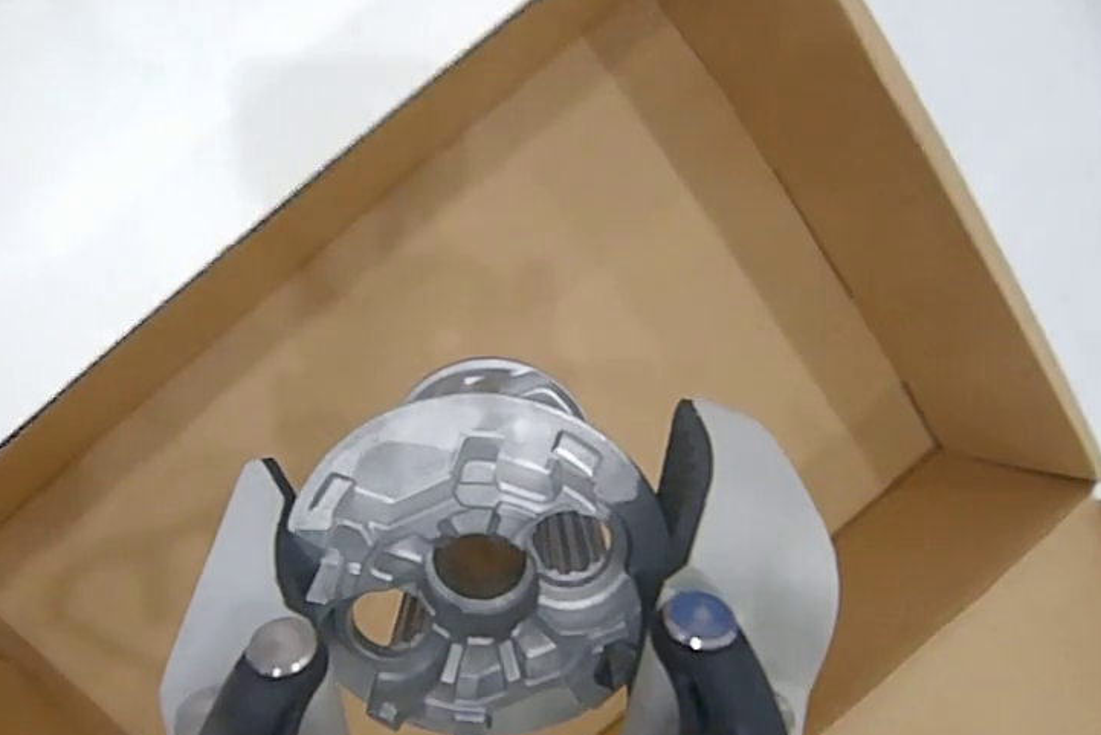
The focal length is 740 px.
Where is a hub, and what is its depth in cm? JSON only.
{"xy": [472, 576], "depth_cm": 11.4}
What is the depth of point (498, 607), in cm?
11.1
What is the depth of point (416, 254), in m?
0.238
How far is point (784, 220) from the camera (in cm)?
25.4
